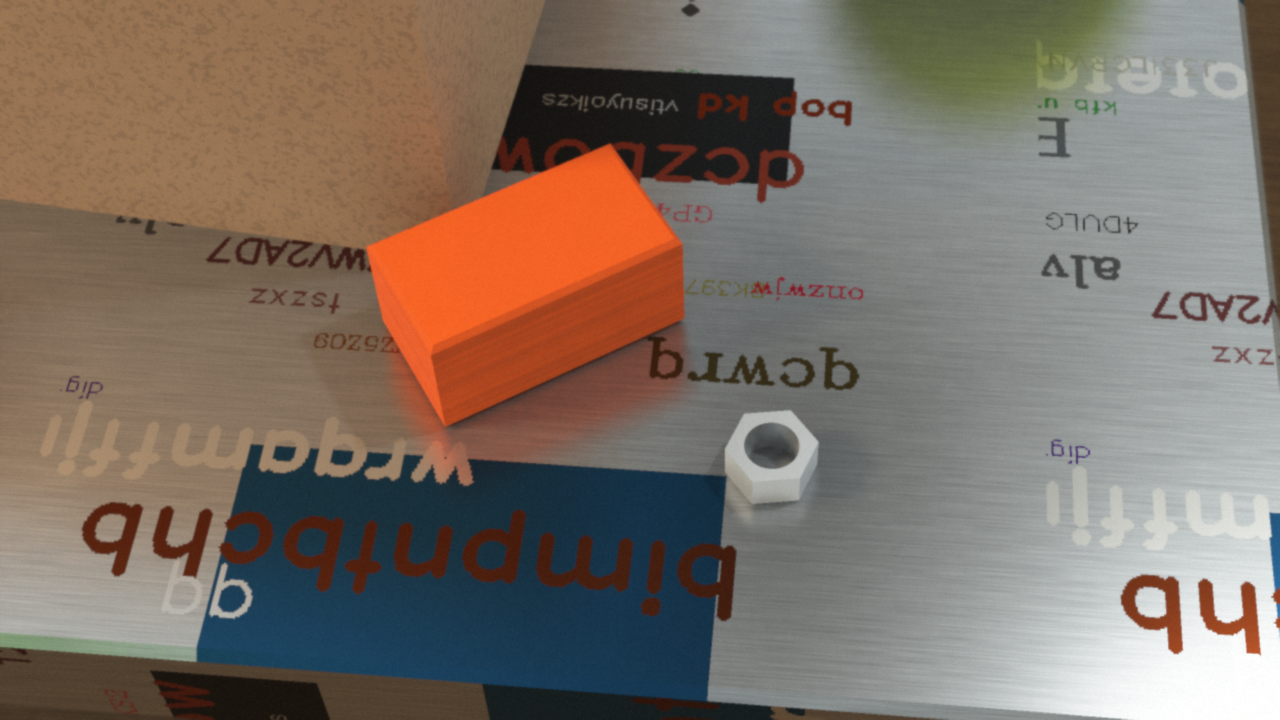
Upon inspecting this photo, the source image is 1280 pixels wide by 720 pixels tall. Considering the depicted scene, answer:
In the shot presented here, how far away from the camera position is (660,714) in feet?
1.23

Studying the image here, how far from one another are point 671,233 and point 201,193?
10.6 cm

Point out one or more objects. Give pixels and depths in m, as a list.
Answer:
- nut [775, 435]: 0.395 m

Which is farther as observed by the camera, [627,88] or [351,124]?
[627,88]

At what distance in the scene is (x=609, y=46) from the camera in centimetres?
46.5

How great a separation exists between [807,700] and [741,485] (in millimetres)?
46

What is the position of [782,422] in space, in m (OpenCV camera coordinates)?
(0.028, 0.012, 0.391)

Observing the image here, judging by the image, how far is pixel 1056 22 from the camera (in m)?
0.47

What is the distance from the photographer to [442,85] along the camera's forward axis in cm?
39.2

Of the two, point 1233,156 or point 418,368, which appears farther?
point 1233,156

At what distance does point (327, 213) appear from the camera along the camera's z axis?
42.4cm

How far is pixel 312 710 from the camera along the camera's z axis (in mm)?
389

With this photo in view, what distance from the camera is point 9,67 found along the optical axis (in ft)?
1.33

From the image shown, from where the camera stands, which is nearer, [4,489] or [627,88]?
[4,489]

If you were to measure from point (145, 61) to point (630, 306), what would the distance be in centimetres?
10.9

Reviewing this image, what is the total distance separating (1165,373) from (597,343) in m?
0.12

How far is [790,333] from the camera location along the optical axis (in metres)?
0.41

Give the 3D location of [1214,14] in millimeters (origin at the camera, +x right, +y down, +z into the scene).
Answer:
(135, -81, 465)
